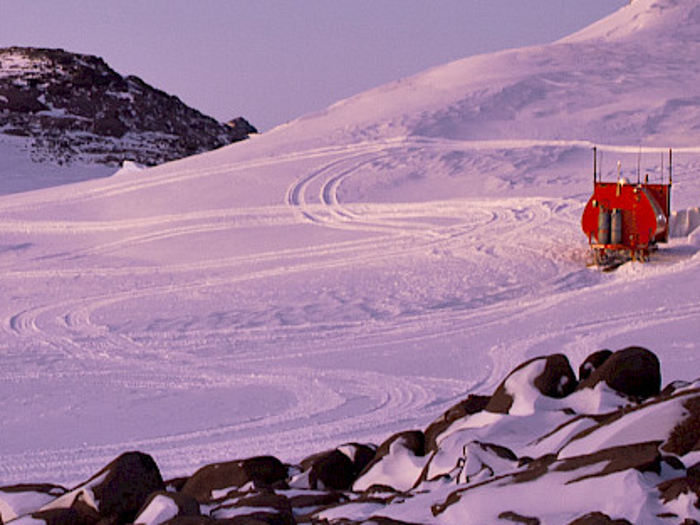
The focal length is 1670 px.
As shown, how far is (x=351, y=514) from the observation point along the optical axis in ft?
29.4

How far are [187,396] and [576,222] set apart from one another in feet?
41.8

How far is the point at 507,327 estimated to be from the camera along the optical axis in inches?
879

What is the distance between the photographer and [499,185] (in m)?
35.0

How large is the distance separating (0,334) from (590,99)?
77.3ft

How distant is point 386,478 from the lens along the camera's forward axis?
10.5m

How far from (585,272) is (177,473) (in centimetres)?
1350

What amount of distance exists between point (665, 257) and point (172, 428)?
12.4 metres

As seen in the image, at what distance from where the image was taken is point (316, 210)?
111 ft

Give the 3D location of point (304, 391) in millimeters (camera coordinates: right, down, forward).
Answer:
(-532, 1387, 18351)

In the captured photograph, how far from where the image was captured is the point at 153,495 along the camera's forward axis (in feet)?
31.4

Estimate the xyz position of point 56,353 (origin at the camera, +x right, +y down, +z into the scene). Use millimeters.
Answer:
(-3755, 1177, 21333)

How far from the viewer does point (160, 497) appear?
9.07 m

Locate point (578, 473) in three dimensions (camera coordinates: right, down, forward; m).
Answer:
(0.98, 0.96, 8.05)

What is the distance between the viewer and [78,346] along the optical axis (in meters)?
21.9

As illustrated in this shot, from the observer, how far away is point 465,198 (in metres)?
34.2

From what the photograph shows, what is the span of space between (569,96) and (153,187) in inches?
446
